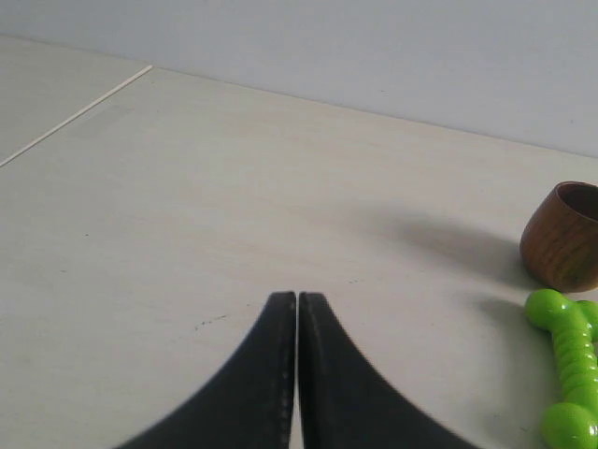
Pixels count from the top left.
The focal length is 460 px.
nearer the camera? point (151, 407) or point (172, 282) Point (151, 407).
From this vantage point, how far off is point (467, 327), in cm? About 35.4 centimeters.
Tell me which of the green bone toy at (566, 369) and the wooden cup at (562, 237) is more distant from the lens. The wooden cup.
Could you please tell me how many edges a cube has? A cube has twelve edges.
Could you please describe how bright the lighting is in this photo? Bright with soft shadows
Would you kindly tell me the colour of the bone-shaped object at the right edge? The bone-shaped object is bright green.
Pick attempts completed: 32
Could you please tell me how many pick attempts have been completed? 32 pick attempts have been completed.
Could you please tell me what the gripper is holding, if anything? Nothing at all
